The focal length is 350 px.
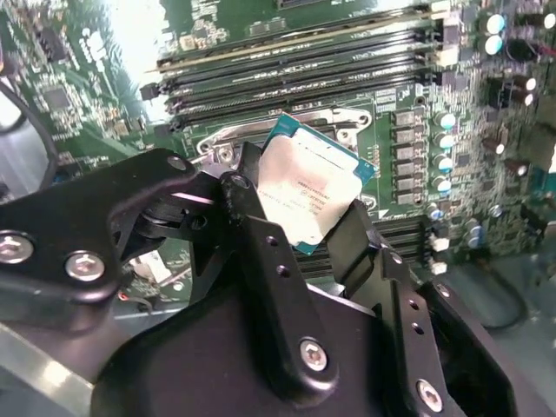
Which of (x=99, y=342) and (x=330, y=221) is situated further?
(x=330, y=221)

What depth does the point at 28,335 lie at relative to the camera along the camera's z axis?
5.6cm

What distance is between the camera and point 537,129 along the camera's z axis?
191 mm

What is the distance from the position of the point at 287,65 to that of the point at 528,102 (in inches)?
5.12

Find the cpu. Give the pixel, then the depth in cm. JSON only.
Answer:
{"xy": [314, 191], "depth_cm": 14.6}

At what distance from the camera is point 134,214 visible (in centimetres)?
9.1

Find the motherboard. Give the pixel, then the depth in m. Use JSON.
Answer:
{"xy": [78, 103], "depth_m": 0.195}

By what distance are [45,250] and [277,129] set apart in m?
0.097

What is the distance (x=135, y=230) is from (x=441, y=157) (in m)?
0.178

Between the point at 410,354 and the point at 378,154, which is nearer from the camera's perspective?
the point at 410,354

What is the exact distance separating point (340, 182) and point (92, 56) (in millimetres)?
149

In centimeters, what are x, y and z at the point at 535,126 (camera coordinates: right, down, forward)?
(14.7, -4.5, 19.3)

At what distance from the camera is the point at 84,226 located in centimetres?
7.0

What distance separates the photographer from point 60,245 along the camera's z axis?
0.063 metres

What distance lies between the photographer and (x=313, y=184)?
145mm

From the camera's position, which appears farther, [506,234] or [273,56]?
[506,234]

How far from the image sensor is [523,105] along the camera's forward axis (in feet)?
0.634

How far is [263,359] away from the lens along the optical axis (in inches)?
2.59

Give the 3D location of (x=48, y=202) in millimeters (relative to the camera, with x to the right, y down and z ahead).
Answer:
(-47, -1, 71)
